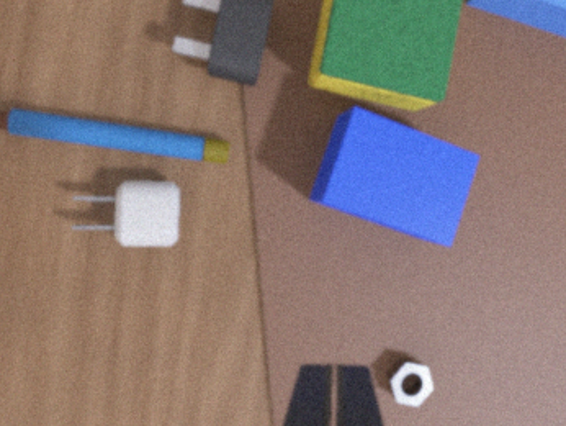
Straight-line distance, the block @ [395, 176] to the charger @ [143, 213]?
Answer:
112 millimetres
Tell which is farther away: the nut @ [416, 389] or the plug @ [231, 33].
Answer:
The nut
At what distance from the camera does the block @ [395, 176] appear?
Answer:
232 millimetres
